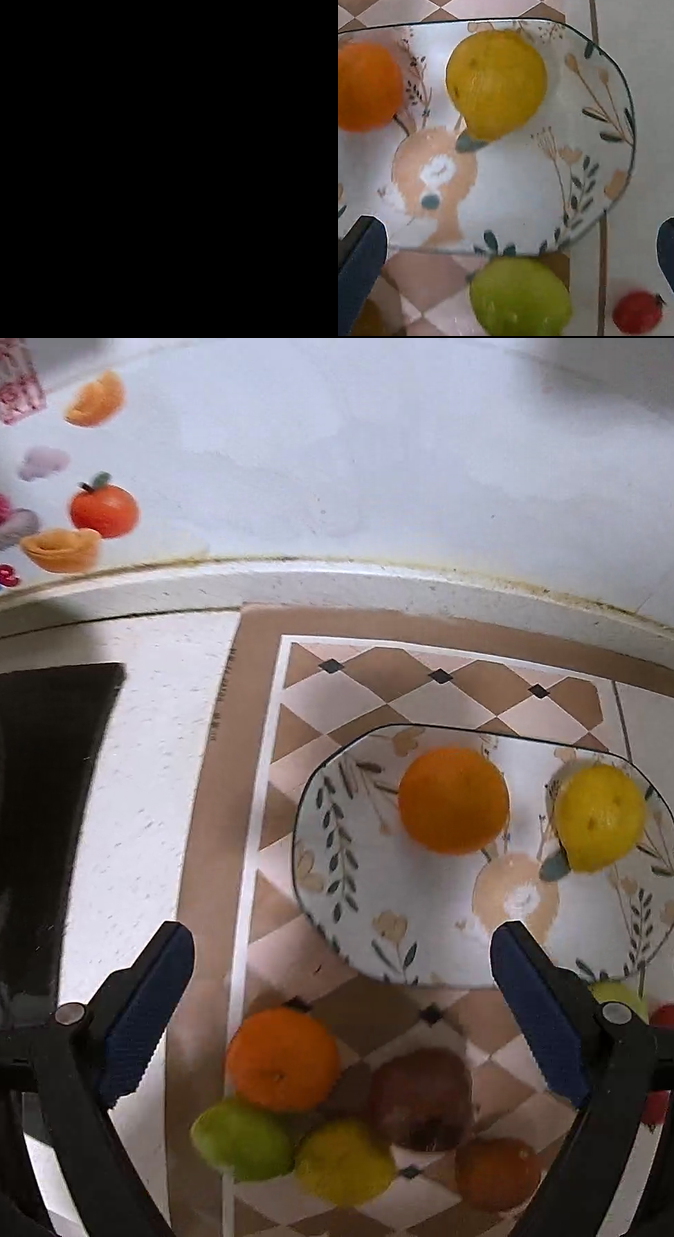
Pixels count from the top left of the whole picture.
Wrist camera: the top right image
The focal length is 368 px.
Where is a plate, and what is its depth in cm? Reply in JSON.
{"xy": [582, 191], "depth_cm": 22.9}
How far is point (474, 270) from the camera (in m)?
0.236
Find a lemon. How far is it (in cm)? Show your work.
Pixel: (496, 82)
Edge pixels: (474, 34), (520, 126)
Apparent size = √((520 - 474)² + (126 - 34)²) = 103 px
Actual size ≈ 6.1 cm
Depth = focal length · actual size / apparent size = 368 · 6.1 / 103 = 21.8 cm
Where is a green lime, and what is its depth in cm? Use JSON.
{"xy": [519, 301], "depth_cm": 18.2}
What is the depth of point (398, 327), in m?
0.228
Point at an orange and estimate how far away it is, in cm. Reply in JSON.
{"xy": [360, 85], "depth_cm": 22.0}
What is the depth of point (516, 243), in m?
0.215
